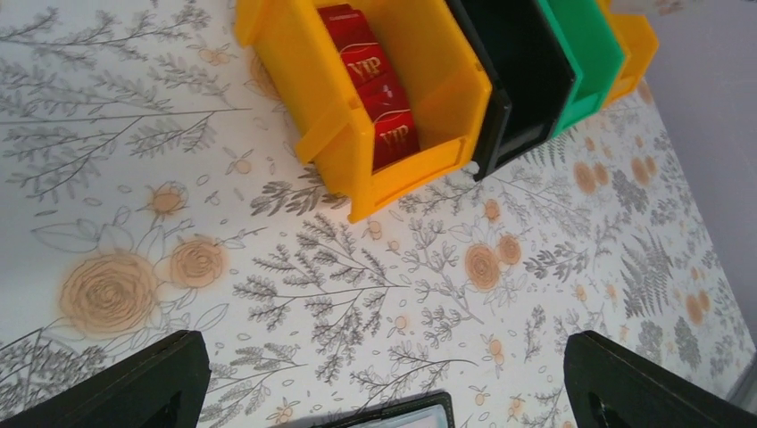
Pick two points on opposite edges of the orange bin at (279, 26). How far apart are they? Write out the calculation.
Actual size ~ 12.8 cm
Edges: (291, 114), (459, 28)
Size in the image = sqrt((459 - 291)**2 + (114 - 28)**2) = 189 px
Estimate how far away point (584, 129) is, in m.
0.48
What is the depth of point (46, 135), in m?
0.19
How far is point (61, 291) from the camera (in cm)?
18.0
